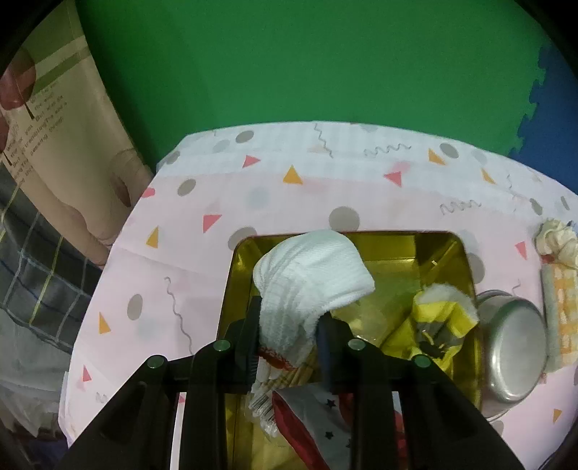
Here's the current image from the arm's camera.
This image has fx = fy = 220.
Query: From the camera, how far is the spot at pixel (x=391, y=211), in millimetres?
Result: 208 mm.
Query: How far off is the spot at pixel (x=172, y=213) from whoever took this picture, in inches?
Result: 11 in.
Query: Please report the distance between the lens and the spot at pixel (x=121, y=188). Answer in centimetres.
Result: 36 cm.
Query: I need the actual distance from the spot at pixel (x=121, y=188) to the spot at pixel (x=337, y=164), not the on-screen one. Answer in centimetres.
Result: 42 cm.
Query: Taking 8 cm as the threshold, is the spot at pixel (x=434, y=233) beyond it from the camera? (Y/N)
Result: Y.
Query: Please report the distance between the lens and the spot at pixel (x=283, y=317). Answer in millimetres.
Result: 110 mm.
